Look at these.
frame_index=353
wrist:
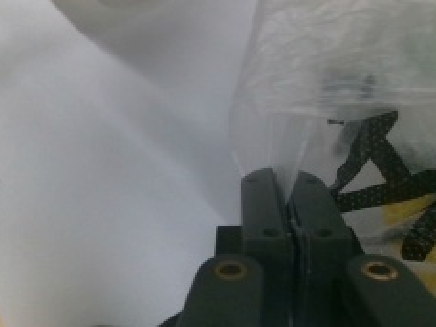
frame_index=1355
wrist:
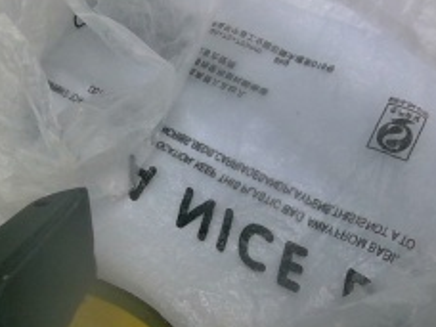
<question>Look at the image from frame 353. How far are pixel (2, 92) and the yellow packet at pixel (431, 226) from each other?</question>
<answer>0.205 meters</answer>
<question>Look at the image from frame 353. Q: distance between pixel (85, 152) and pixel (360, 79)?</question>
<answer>0.117 meters</answer>
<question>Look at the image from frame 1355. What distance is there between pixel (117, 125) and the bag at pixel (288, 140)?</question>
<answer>0.066 meters</answer>
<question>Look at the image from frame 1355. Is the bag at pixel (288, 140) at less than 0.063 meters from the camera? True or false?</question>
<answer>false</answer>
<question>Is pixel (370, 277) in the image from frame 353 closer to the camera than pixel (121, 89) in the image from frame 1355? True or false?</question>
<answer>true</answer>
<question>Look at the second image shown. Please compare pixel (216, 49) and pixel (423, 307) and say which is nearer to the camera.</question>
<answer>pixel (423, 307)</answer>
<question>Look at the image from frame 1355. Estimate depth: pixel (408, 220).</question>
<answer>0.132 meters</answer>
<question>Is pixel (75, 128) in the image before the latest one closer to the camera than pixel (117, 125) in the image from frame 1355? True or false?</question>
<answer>false</answer>
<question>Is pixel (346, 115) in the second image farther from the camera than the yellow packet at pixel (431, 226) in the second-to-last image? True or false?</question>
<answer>true</answer>
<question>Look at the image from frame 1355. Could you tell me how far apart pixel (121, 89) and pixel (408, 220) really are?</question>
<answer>0.121 meters</answer>
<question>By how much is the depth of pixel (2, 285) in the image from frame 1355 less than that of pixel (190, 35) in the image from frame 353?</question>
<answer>0.149 meters</answer>
